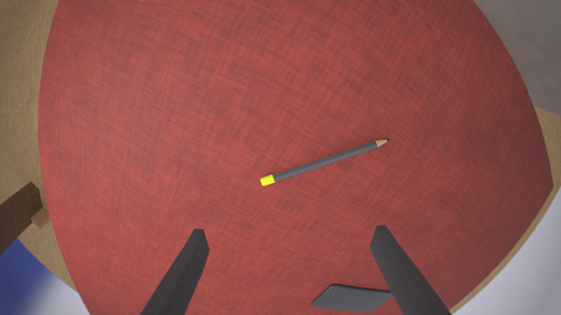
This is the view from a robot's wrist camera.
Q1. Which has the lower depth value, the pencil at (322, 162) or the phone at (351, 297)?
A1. The pencil

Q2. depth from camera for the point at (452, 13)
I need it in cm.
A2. About 15.4 cm

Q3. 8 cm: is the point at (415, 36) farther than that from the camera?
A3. Yep

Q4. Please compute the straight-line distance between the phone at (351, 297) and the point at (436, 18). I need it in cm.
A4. About 43.4 cm

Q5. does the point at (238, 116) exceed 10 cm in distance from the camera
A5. Yep

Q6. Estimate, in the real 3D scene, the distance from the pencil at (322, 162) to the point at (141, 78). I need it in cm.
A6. About 20.8 cm

